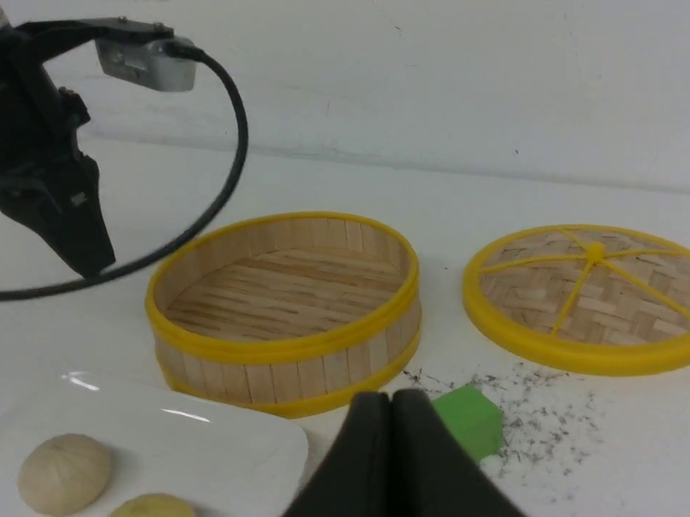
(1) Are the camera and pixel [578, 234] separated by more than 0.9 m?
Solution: Nope.
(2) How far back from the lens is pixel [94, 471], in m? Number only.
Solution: 0.403
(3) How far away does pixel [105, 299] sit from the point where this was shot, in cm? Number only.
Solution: 64.8
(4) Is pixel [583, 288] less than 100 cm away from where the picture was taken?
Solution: Yep.
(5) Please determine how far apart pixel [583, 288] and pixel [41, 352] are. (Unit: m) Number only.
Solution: 0.464
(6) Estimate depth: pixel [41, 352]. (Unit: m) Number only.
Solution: 0.574
